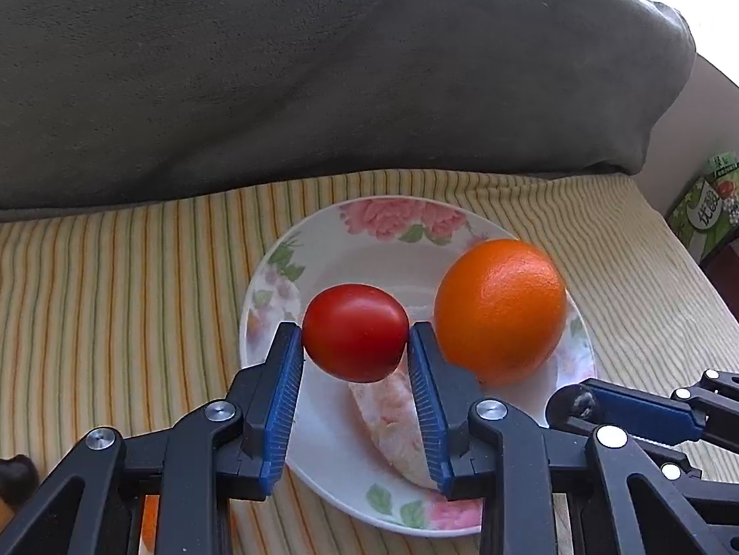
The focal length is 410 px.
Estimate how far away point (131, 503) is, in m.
0.061
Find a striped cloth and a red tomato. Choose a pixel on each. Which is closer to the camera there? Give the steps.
Striped cloth: pixel (138, 322), depth ~ 17.6 cm
Red tomato: pixel (354, 331), depth ~ 11.1 cm
Depths: 11.1 < 17.6
Closer to the camera: red tomato
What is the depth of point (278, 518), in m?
0.132
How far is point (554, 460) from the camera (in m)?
0.065
